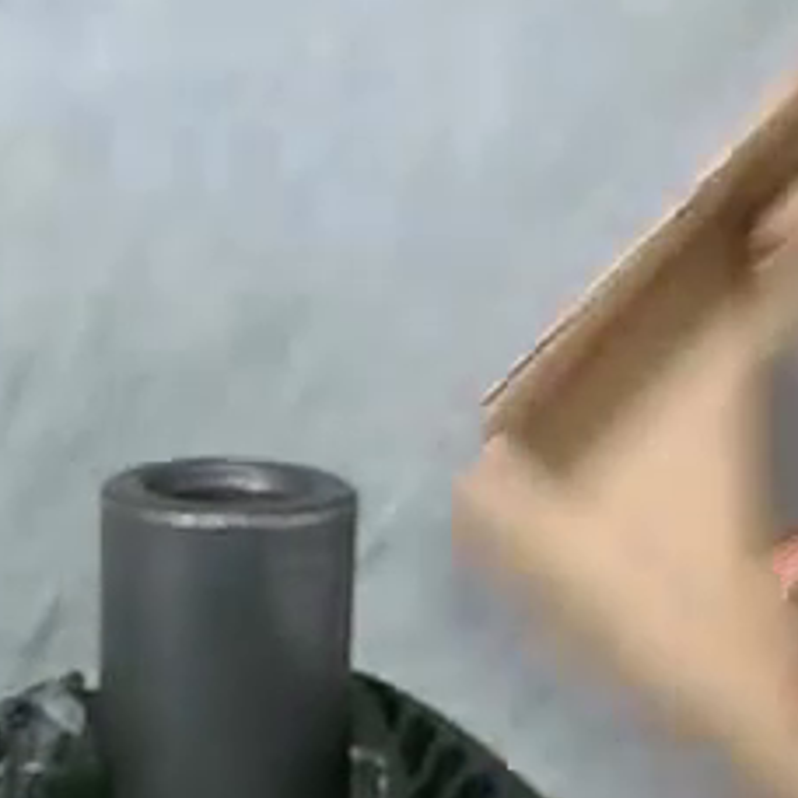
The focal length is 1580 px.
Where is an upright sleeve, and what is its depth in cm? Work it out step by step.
Pixel: (225, 694)
Opposite edges: (88, 719), (347, 725)
Span in the image = sqrt((347 - 88)^2 + (725 - 719)^2) = 259 px
True span: about 2.0 cm
Depth = focal length * true span / span in the image = 1580 * 2.0 / 259 = 12.2 cm
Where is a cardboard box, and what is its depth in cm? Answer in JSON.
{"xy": [726, 603], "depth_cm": 29.2}
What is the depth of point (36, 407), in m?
0.29
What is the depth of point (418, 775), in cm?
12.3
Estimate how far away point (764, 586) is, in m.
0.29
